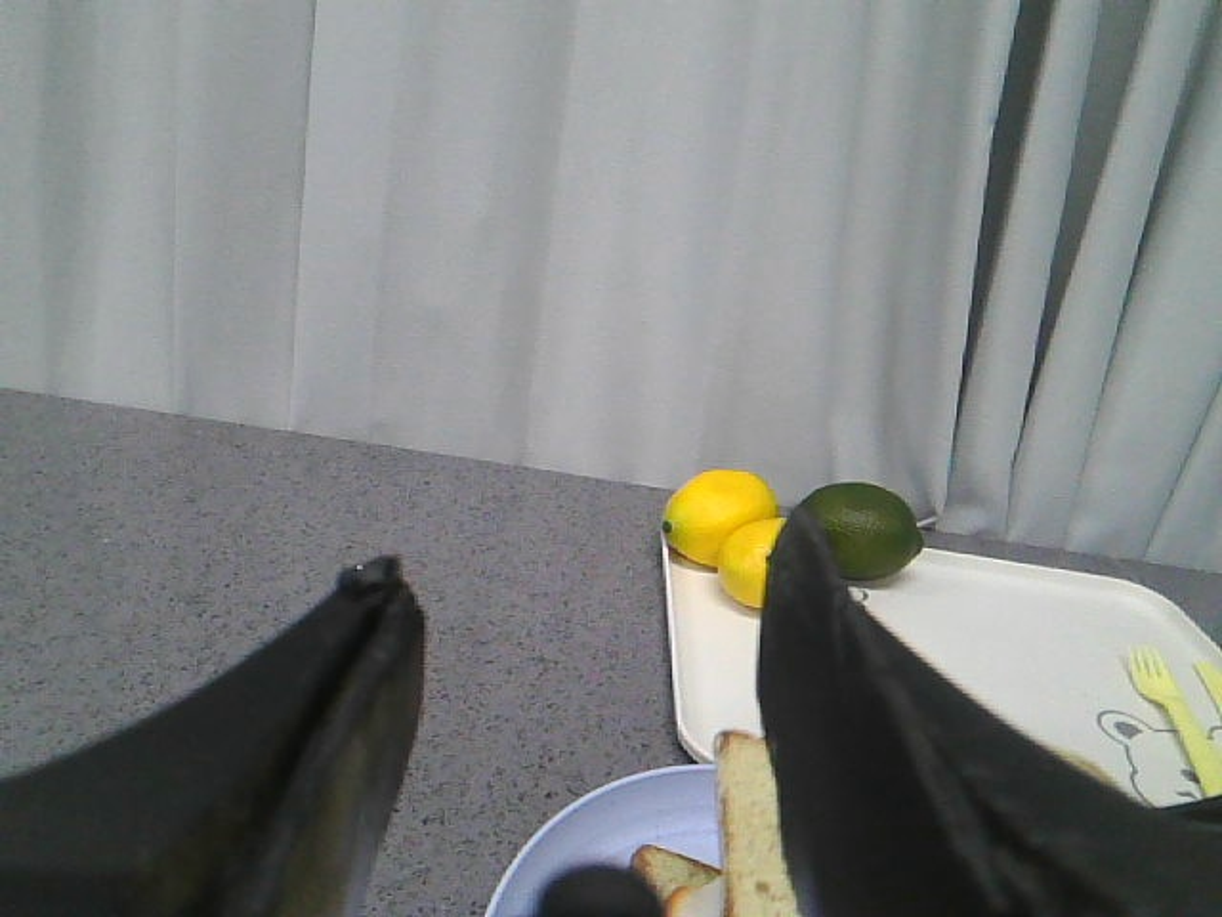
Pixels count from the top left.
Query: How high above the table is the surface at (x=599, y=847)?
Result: about 20 mm
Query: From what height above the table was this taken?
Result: about 319 mm
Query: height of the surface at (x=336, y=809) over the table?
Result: about 252 mm
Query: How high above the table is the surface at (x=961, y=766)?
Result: about 270 mm
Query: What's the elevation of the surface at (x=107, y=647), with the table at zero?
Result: about 0 mm
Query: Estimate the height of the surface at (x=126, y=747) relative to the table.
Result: about 264 mm
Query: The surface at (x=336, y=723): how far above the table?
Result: about 259 mm
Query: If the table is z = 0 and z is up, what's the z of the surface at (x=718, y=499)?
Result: about 55 mm
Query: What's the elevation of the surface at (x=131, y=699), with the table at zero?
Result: about 0 mm
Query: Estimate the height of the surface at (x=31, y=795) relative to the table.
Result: about 266 mm
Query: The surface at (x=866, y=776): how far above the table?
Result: about 260 mm
